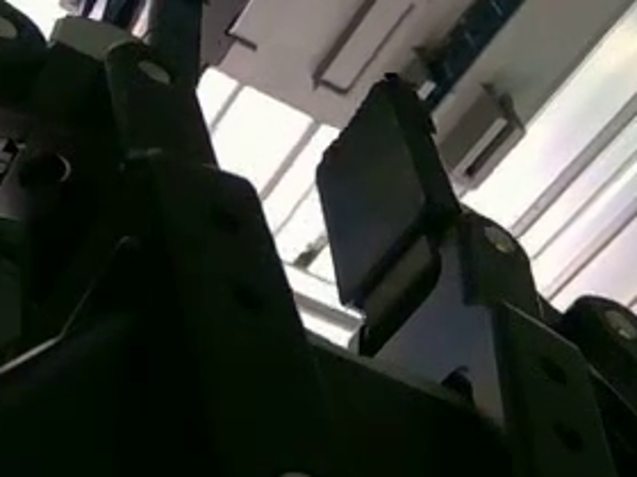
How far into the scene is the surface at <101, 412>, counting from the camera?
~7.4 centimetres
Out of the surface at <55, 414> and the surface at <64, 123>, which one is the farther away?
the surface at <64, 123>
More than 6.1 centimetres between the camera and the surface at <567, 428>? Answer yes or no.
yes
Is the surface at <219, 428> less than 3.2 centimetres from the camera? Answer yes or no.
no
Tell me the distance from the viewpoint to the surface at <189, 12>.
~13.2 centimetres
